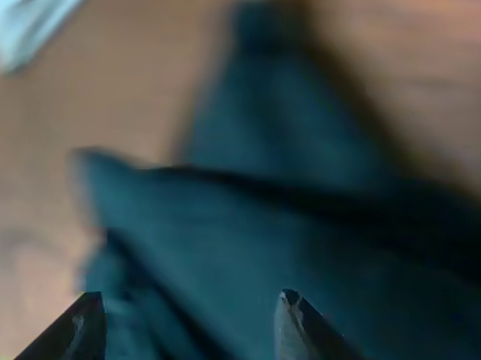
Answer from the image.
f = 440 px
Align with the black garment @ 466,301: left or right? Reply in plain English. In the photo, the black garment @ 466,301 is found to the right of the gripper.
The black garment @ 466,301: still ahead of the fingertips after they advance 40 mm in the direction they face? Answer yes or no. No.
